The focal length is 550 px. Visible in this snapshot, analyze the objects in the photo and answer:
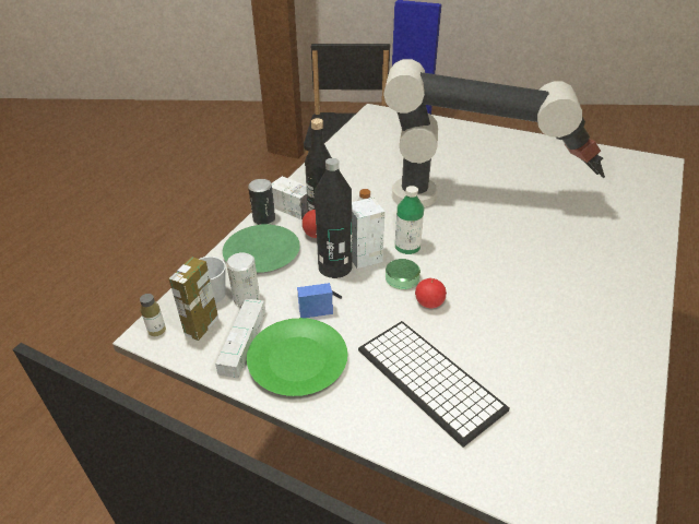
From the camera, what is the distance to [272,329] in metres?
1.248

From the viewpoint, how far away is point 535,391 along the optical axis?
3.737 ft

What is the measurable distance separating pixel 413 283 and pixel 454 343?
0.637 ft

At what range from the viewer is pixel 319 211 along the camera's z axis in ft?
4.228

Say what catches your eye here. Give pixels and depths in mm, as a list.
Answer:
- box (315, 300): 1265 mm
- plate (297, 356): 1201 mm

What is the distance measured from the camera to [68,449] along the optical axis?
79.92 inches

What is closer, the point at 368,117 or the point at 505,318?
the point at 505,318

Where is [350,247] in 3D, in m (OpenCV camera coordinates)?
(0.001, -0.036, 1.370)

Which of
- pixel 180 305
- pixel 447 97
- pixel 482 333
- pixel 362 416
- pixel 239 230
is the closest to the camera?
pixel 362 416

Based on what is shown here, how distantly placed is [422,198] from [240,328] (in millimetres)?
689

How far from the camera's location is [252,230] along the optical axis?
60.73 inches

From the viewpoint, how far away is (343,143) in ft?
6.418

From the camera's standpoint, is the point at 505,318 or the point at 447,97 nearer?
the point at 505,318

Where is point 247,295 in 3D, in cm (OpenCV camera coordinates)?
(-24.2, 7.9, 129.7)

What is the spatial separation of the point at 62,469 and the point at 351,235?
147.6cm

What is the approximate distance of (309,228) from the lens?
4.887 ft

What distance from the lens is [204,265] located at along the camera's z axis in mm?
1183

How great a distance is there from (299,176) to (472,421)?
1.009 metres
